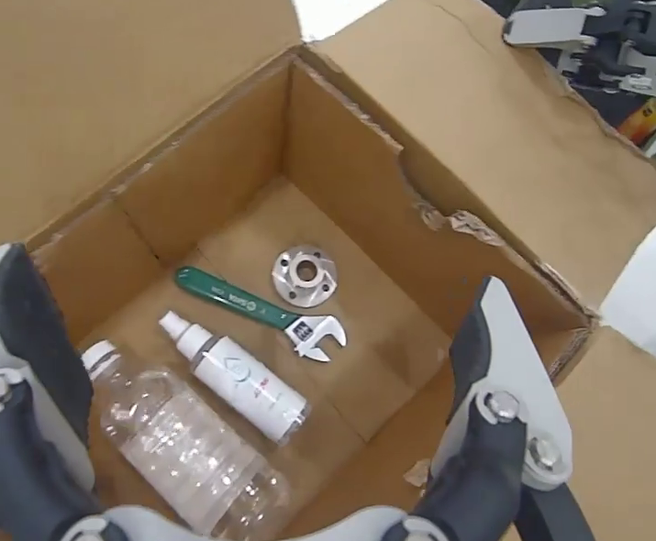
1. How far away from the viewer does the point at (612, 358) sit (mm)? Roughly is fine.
238
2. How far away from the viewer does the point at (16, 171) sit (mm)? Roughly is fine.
203
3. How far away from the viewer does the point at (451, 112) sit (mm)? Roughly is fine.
281
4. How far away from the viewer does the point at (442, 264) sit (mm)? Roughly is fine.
332
